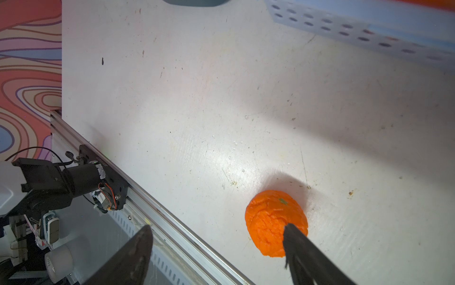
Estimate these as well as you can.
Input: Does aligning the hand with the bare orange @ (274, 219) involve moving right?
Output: Yes.
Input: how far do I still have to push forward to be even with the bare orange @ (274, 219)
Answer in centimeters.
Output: 4.8 cm.
